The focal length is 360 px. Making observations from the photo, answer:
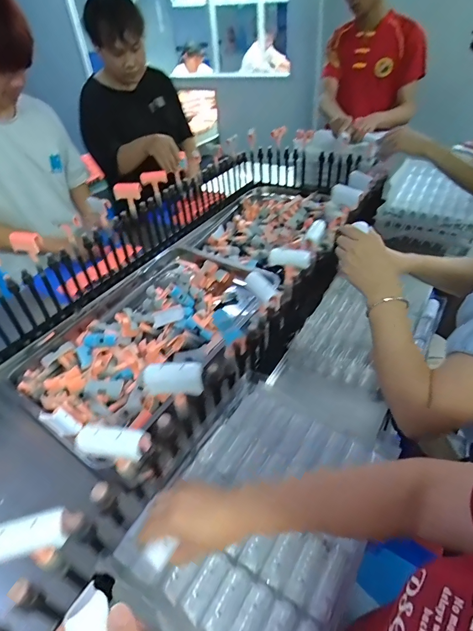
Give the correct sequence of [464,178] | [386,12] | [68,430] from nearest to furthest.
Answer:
[68,430]
[464,178]
[386,12]

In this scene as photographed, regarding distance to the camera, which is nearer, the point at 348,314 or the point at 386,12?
the point at 348,314

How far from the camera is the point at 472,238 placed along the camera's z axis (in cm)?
105.2

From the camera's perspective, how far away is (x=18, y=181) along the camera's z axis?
1.062 meters

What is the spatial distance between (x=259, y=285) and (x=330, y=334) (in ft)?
1.106

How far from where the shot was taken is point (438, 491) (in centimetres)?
35.9

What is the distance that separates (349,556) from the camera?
0.441 m

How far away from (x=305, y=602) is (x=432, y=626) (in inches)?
8.13

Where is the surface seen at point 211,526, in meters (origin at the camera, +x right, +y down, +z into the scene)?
(-0.027, 0.229, 0.390)

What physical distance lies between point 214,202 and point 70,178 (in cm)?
52.2

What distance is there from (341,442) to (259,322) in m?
0.245

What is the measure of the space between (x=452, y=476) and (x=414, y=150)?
3.215 feet

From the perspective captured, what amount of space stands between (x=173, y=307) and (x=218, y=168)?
74.7cm

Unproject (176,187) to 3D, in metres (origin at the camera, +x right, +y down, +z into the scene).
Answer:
(-0.201, -0.430, 1.213)

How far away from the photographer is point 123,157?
1.248 m

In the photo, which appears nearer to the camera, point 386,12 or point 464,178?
point 464,178

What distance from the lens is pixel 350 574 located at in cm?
43.3

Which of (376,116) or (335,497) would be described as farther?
(376,116)

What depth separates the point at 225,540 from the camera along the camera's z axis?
0.389m

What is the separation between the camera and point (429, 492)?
0.361 metres

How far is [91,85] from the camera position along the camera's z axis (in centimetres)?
131.1

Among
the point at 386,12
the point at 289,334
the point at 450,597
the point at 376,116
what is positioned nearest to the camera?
the point at 450,597

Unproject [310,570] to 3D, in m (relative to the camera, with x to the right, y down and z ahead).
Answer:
(0.091, 0.314, 0.444)
